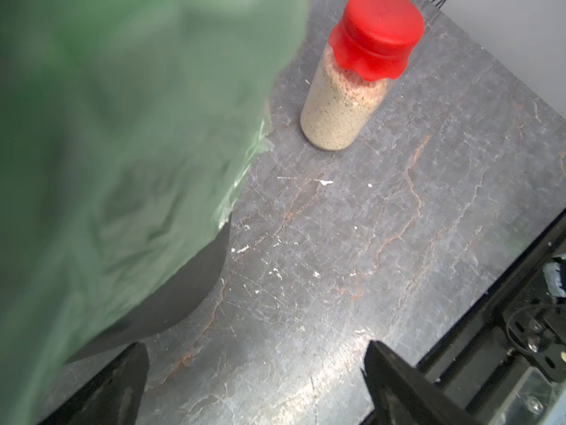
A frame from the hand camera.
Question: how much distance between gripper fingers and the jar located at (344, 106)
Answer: 0.220 m from the fingertips.

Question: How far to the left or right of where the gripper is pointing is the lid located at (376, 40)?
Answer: 0.093 m right, roughly.

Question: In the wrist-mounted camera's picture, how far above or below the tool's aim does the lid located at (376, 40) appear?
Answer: That's 0.118 m up, gripper frame.

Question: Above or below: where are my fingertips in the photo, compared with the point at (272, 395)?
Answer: The fingertips appear above the point at (272, 395) in the photo.

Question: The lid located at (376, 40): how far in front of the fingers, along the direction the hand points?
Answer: 0.155 m.

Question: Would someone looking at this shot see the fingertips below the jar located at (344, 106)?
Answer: Yes.

